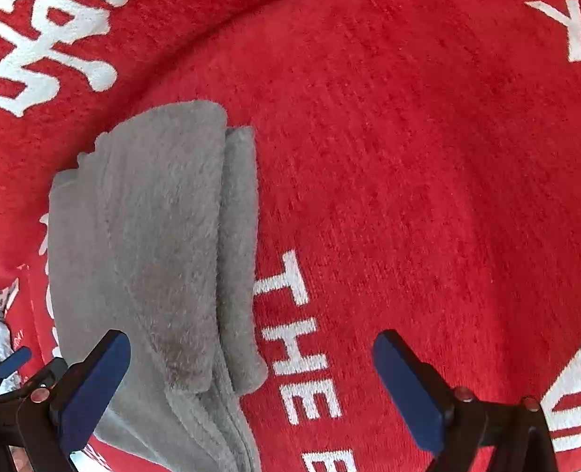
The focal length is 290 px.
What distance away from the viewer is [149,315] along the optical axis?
137 mm

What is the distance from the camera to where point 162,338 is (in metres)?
0.13

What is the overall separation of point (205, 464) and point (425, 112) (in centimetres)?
24.0

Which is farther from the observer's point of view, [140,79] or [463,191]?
[140,79]

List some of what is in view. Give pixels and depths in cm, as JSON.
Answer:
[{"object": "garment", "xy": [164, 268], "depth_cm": 13.8}]

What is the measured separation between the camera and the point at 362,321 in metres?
0.14

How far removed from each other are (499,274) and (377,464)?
12.9 cm

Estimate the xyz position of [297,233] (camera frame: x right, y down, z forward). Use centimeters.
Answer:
(0.4, -0.1, 15.4)

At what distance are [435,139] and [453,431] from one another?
0.13 m

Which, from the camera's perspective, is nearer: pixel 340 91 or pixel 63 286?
pixel 340 91

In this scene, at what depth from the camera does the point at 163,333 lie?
132 mm

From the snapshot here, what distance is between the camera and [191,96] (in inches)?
7.29

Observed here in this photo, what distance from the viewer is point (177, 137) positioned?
5.65 inches

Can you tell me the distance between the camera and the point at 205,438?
122 mm

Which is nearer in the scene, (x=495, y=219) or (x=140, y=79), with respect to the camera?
(x=495, y=219)

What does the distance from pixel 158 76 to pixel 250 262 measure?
0.18m

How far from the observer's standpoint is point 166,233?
14.0 cm

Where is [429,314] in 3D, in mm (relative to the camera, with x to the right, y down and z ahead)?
(72, 39, 132)
